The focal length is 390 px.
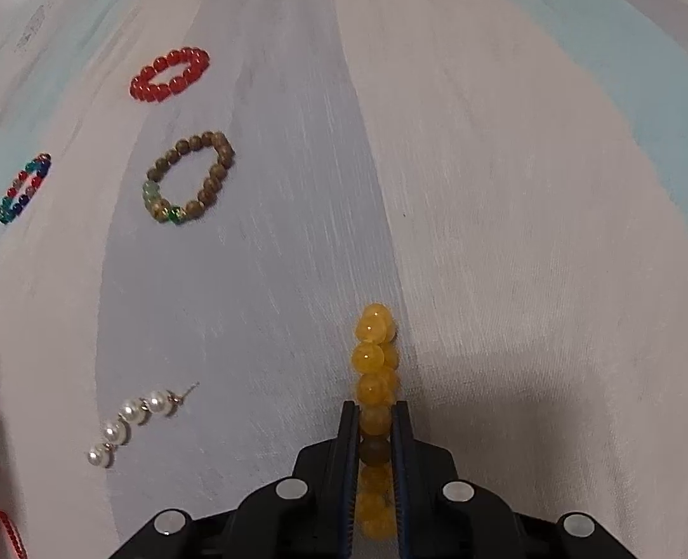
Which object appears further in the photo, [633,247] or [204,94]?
[204,94]

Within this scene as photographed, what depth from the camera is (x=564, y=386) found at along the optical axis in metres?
0.127

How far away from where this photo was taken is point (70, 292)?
0.185m

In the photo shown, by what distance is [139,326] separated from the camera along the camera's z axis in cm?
16.6

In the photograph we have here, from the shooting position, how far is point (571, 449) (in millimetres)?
117

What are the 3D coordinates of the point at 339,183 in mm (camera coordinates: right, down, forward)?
(-2, -45, 179)

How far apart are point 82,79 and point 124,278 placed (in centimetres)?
32.1

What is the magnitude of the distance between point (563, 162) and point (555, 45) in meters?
0.125

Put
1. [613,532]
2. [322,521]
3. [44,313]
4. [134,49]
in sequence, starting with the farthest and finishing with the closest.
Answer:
[134,49]
[44,313]
[613,532]
[322,521]

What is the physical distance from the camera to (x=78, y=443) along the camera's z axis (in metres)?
0.148

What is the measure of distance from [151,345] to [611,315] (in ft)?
0.657

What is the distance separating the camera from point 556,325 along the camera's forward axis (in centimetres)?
13.7

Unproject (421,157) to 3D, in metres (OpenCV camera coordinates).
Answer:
(0.036, -0.059, 0.179)

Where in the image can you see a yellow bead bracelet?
(374, 327)

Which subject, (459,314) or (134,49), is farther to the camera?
(134,49)

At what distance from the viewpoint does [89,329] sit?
0.562ft

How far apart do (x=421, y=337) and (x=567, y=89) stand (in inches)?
7.07

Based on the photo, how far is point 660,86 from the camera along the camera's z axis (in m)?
0.183
